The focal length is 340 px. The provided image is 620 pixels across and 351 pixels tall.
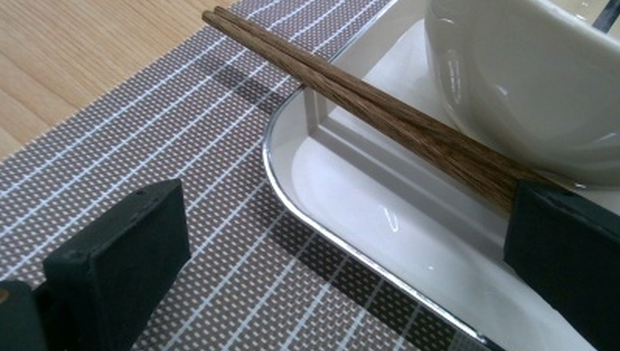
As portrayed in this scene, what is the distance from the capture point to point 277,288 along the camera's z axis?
10.1 cm

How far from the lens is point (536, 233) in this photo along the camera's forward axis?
0.249ft

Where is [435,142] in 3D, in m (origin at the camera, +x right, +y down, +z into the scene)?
(0.039, -0.010, 0.104)

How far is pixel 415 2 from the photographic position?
162 millimetres

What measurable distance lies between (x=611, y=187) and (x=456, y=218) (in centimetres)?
4.2

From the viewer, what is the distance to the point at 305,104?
0.121m

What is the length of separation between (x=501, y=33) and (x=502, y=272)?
72mm

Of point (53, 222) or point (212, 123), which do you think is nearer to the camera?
point (53, 222)

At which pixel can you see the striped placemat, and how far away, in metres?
[179,142], 0.126 metres

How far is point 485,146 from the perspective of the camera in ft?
0.334

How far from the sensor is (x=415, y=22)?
0.165m

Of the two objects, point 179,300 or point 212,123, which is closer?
point 179,300

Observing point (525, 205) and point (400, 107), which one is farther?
point (400, 107)

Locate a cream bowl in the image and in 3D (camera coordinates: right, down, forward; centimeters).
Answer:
[530, 79], at (5.0, -2.2, 7.6)

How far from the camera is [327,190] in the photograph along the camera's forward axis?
0.383ft

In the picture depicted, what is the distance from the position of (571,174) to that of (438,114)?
0.056 meters

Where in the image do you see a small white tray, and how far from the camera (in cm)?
(359, 211), 11.3 cm

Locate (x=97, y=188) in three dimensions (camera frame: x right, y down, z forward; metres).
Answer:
(-0.072, 0.004, 0.115)

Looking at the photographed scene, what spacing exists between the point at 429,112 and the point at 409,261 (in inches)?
2.49

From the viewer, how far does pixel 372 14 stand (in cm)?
17.1
